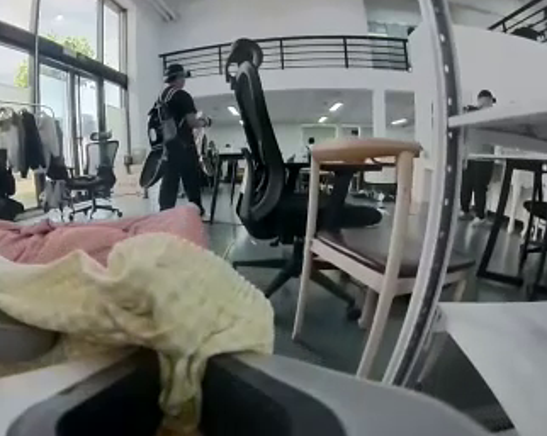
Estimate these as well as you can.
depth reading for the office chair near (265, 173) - 1.09 m
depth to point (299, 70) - 5.80 m
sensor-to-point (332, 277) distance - 1.53 m
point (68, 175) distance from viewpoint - 2.61 m
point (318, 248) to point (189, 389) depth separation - 0.73 m
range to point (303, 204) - 1.13 m
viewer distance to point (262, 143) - 1.01 m
